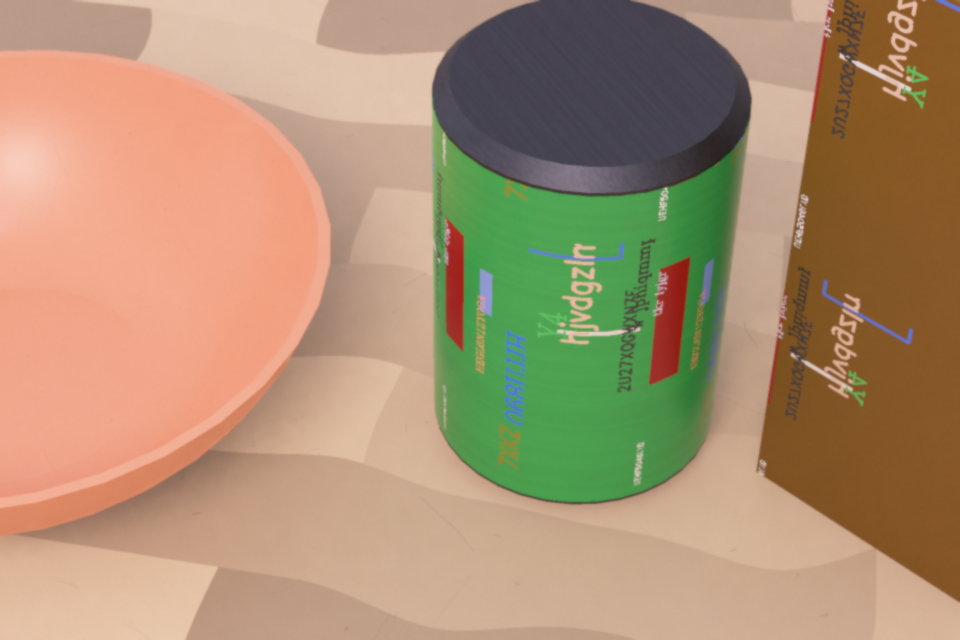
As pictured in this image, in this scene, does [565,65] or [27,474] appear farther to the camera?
[27,474]

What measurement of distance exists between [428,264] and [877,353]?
0.16 meters

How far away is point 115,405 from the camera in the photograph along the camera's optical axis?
530 millimetres

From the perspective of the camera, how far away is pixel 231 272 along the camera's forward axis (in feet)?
1.80

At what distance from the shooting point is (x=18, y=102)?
0.57 meters

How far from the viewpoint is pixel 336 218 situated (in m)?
0.59

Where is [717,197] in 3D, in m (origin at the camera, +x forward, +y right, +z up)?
(0.454, 0.054, 0.028)

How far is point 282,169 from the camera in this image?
1.765 ft

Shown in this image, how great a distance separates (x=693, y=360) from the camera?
0.49 meters

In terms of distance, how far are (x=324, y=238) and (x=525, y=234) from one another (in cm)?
8.0

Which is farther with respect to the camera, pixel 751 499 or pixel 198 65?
pixel 198 65

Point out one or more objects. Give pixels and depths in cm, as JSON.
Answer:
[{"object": "can", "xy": [583, 244], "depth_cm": 44.7}]

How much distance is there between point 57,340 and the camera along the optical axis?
0.55m

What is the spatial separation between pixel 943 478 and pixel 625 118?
11.4cm

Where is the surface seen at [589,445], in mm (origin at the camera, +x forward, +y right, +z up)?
(491, 27, -31)

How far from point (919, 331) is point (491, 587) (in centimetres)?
12.2

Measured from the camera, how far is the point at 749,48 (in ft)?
2.16
